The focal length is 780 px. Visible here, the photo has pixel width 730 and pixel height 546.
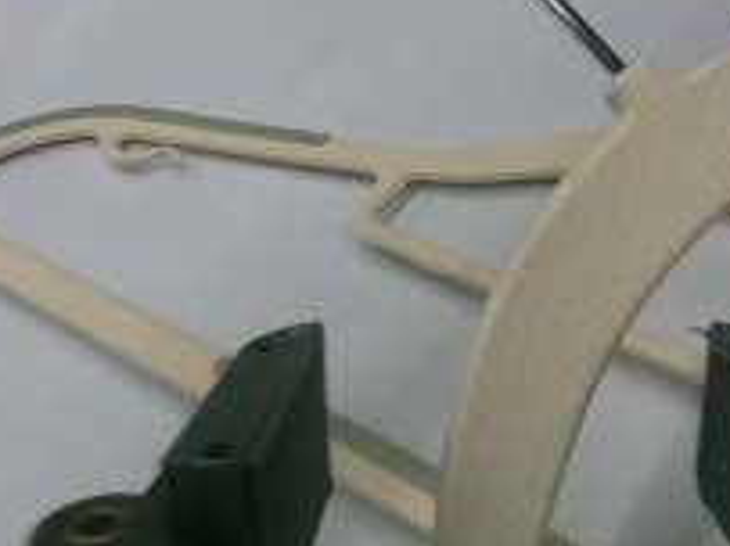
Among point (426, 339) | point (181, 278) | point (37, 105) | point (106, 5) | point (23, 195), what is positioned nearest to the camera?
point (426, 339)

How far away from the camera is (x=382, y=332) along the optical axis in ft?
0.62

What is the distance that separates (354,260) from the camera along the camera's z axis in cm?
20.4

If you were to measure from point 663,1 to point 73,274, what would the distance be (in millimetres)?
198

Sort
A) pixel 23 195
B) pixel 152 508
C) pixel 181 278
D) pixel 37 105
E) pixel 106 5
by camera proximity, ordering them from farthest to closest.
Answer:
1. pixel 106 5
2. pixel 37 105
3. pixel 23 195
4. pixel 181 278
5. pixel 152 508

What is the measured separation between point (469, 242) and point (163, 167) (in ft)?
0.32

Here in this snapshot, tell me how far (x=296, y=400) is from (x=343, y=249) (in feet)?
0.40

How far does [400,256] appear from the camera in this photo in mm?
200

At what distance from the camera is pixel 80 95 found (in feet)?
0.89

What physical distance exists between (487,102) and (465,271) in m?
0.07

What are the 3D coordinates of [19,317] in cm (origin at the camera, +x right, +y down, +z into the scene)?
(-8.9, 1.2, 21.3)

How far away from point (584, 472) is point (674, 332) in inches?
1.63

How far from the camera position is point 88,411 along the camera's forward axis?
0.19 metres

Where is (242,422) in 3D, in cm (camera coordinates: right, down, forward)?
(-1.2, 1.5, 7.8)

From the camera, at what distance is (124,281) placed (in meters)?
0.21

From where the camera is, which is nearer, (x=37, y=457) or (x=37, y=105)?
(x=37, y=457)

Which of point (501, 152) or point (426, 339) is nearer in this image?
point (426, 339)

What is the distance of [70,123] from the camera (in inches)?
10.17

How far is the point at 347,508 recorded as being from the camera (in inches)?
6.34

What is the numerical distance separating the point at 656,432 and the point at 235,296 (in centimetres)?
10.8

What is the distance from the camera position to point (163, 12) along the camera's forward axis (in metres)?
0.29

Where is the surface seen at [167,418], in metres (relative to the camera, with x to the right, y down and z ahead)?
(-0.045, 0.034, 0.184)

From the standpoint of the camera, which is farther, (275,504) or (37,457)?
(37,457)
